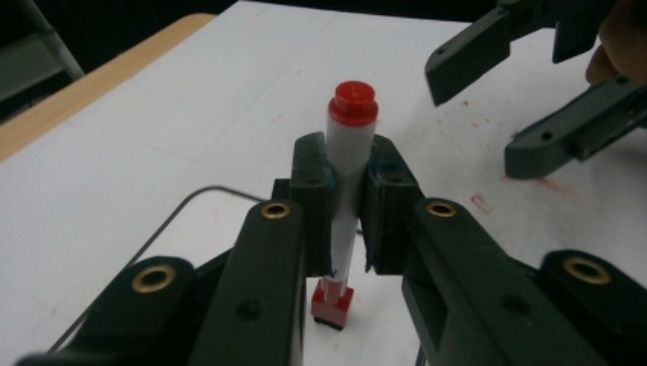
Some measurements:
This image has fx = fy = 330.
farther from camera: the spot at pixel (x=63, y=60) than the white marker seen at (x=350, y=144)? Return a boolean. True
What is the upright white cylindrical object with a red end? A marker
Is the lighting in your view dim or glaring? Dim
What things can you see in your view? Marker, small red block, dark gripper jaws, black cable, white tabletop, part of a hand
